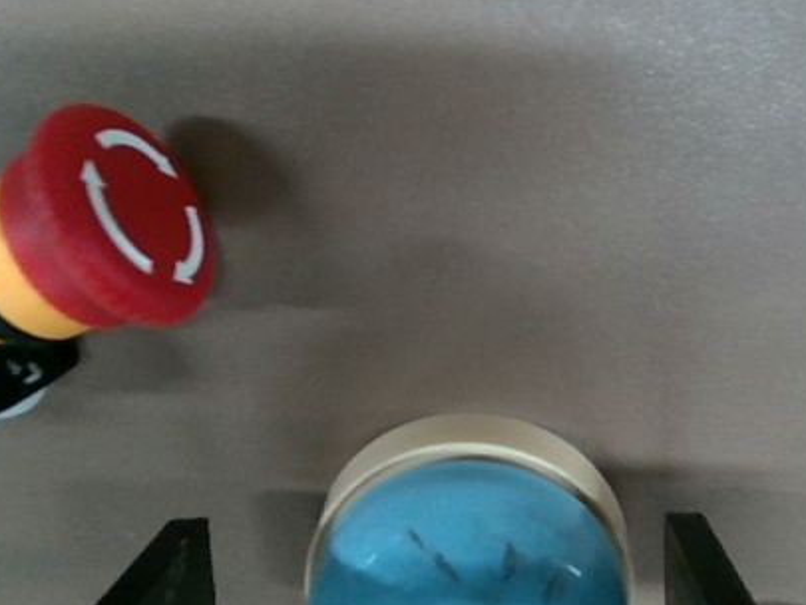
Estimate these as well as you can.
**Question:** If I nudge the red button at pixel <96, 219> horizontally to decrease its separation from the gripper, does it move left or right?
**Answer:** Right

**Question:** If the red button at pixel <96, 219> is dragged toward the bell at pixel <468, 590>, which side of the red button at pixel <96, 219> leads, right or left?
**Answer:** Right

